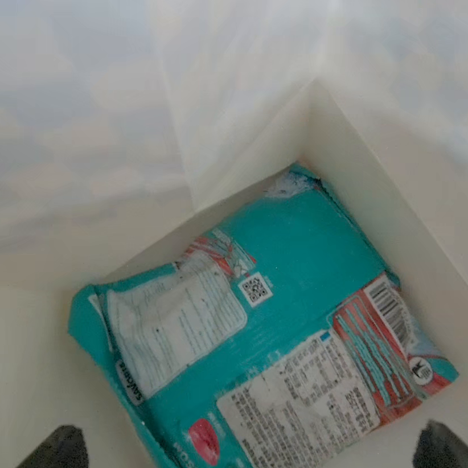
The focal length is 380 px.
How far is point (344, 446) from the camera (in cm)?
19.1
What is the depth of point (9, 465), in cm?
18.5
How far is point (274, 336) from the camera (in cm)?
19.6
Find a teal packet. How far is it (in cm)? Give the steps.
Location: (259, 348)
Edge pixels: (145, 444), (398, 282)
Apparent size = sqrt((398 - 145)^2 + (444 - 282)^2) = 300 px
Actual size ≈ 15.3 cm
Distance from the camera = focal length * actual size / apparent size = 380 * 15.3 / 300 = 19.4 cm
